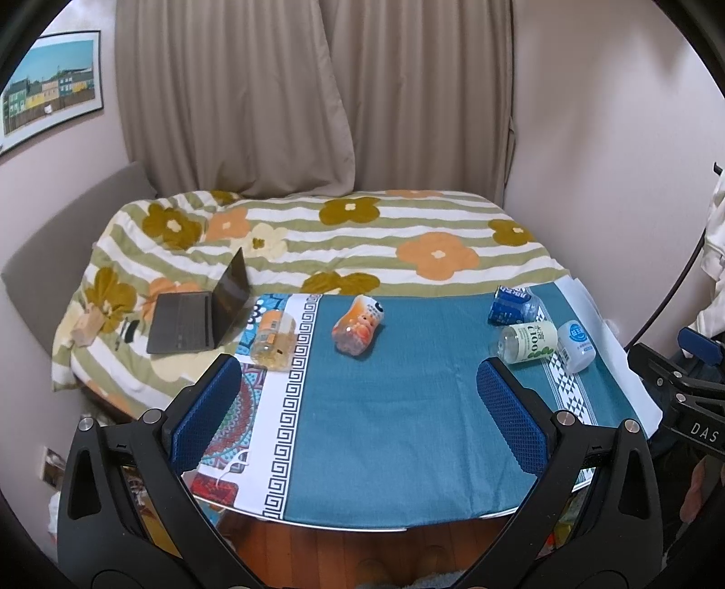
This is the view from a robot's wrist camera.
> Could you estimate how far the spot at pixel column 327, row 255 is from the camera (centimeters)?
The depth is 98.1 centimeters.
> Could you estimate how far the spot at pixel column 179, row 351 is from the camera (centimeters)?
The depth is 62.1 centimeters.
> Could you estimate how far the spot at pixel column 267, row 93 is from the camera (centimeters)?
The depth is 109.3 centimeters.
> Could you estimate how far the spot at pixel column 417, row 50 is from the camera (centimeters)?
The depth is 101.2 centimeters.
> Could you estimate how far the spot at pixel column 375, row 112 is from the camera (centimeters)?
The depth is 123.8 centimeters.
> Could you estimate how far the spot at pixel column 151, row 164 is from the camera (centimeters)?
The depth is 119.2 centimeters.
